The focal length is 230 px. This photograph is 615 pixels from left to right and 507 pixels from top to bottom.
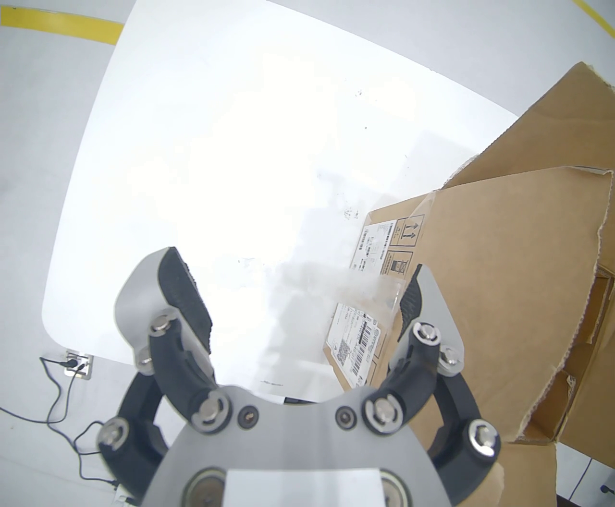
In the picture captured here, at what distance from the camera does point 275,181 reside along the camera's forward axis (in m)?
0.344

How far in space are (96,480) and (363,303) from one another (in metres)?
1.443

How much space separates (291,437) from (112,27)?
144.6 centimetres

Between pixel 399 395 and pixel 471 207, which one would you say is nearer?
pixel 399 395

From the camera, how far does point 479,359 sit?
12.4 cm

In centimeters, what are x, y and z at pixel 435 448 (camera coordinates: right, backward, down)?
(4.3, -6.8, 6.1)

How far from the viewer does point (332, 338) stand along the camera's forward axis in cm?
34.7

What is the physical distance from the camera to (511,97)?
1073 millimetres

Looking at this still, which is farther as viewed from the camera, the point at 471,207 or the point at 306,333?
the point at 306,333

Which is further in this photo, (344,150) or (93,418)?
(93,418)

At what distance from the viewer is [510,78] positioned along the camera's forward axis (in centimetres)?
106.5

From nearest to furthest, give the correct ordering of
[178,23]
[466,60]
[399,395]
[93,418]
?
[399,395]
[178,23]
[93,418]
[466,60]

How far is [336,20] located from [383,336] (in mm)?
1283

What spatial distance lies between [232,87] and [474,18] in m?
1.543

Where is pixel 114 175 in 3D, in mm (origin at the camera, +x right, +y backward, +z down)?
(-261, -312, -113)

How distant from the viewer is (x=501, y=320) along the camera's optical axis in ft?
0.390

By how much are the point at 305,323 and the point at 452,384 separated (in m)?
0.298

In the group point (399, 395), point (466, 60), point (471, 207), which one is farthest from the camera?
point (466, 60)

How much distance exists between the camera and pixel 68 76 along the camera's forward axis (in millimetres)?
799

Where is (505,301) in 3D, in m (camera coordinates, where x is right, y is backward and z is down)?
(0.113, -0.120, 0.026)

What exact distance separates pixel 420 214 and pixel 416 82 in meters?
0.292

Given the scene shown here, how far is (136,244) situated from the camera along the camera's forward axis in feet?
1.063

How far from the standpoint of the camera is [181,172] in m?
0.325
